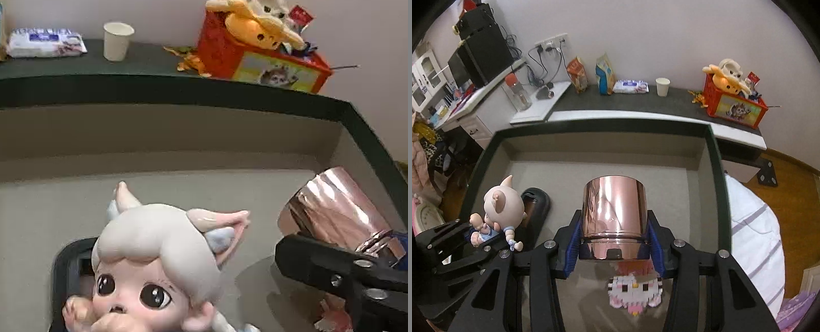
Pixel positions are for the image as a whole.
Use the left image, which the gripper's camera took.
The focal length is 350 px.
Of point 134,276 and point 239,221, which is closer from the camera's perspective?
point 134,276

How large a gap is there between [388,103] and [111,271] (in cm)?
171.3

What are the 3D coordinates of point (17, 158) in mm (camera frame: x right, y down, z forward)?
(-96, -7, 165)

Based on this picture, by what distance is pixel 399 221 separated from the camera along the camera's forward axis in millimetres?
207

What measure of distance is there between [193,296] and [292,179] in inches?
6.71

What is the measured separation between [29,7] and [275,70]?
65.5 centimetres

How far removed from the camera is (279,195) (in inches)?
9.04

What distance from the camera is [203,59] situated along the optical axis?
96.8 centimetres

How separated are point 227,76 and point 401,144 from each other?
1.420m

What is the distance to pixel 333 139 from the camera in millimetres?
256

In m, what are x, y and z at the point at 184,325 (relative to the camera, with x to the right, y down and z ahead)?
(-0.004, 0.045, 0.093)

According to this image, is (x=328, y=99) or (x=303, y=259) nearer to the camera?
(x=303, y=259)

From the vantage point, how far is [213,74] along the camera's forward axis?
36.10 inches

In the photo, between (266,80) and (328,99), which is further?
(266,80)

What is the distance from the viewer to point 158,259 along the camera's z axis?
0.097 m

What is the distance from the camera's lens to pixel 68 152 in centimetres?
17.9

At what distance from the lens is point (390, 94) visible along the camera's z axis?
1456 millimetres
